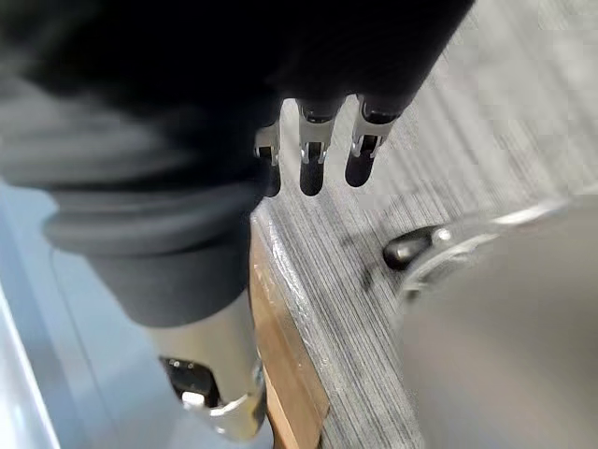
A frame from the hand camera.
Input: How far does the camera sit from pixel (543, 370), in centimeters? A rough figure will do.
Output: 13 centimeters
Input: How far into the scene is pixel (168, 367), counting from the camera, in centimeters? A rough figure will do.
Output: 9 centimeters
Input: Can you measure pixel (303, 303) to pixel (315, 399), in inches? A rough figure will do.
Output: 7 inches
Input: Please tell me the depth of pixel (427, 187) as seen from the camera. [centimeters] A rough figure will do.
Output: 53 centimeters
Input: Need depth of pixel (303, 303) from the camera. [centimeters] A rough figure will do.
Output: 56 centimeters
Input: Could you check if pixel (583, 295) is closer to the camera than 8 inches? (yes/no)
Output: yes
